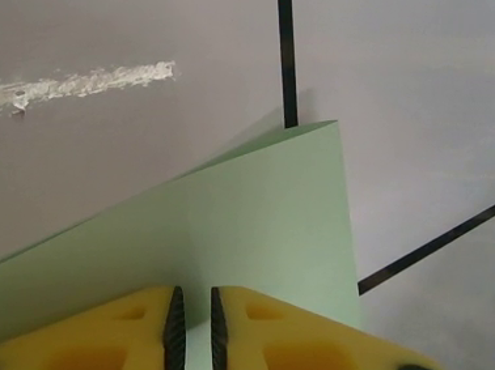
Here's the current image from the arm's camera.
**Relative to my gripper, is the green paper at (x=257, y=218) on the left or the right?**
right

